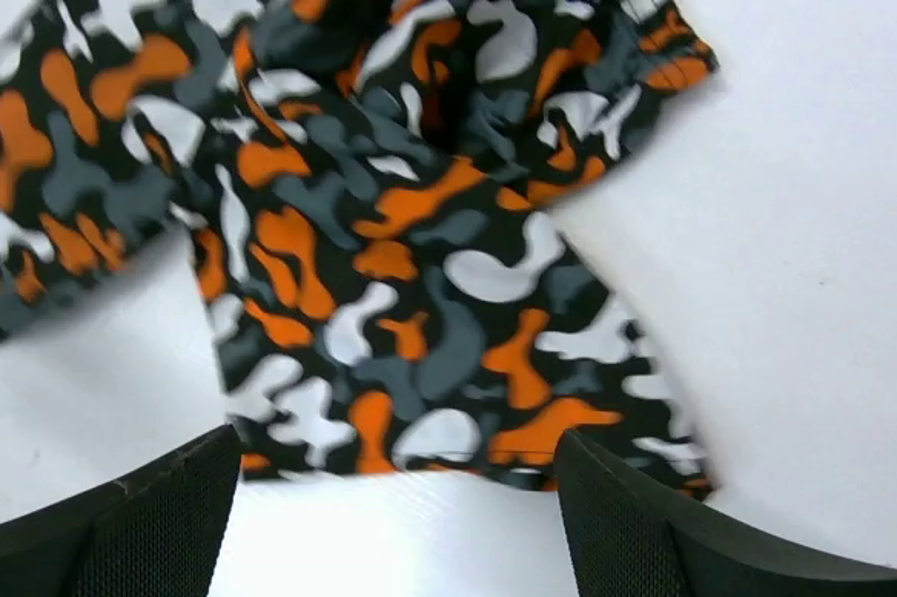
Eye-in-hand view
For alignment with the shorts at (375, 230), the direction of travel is left.
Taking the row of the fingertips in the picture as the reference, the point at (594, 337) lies above it.
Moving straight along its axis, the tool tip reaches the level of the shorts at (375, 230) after 16.4 cm.
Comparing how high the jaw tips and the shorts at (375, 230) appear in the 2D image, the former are lower.
